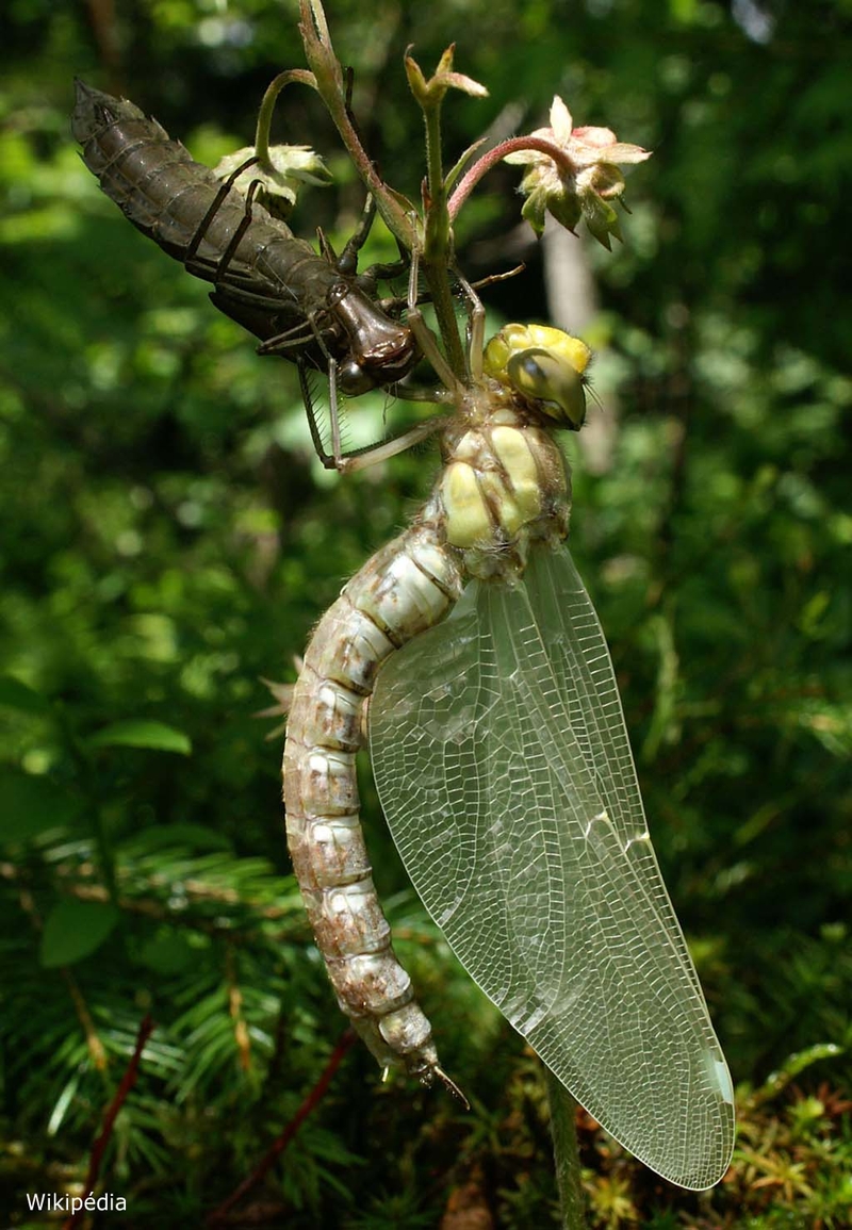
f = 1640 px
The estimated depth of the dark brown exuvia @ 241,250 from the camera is 13.3 centimeters.
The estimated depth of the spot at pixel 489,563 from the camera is 13.2 centimeters.
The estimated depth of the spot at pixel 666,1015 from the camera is 13.4 centimeters.
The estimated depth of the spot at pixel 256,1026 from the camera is 15.8 centimeters.
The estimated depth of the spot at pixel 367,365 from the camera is 13.0 centimeters.
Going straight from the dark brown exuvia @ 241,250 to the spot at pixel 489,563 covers 3.2 centimeters.
